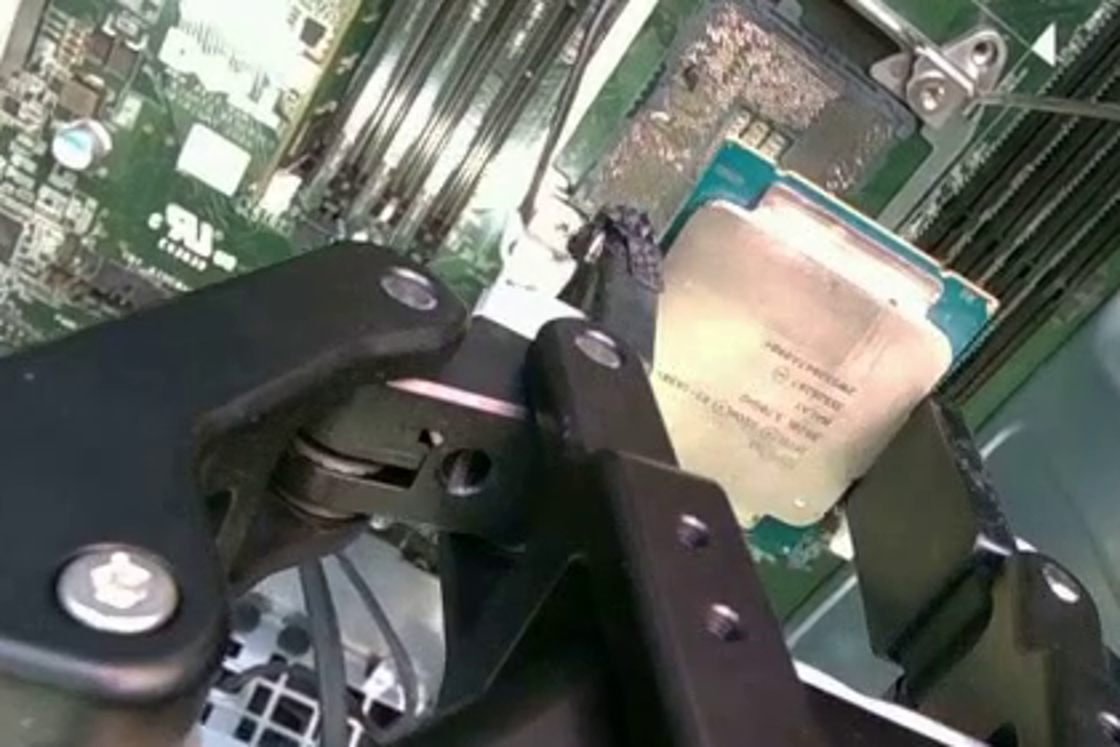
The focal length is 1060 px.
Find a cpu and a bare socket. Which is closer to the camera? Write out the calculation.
Cpu: at (790, 356), depth ≈ 15.1 cm
Bare socket: at (737, 89), depth ≈ 22.1 cm
Comparison: 15.1 < 22.1
Answer: cpu
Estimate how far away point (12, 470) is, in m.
0.066
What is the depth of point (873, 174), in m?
0.232
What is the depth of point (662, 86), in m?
0.221
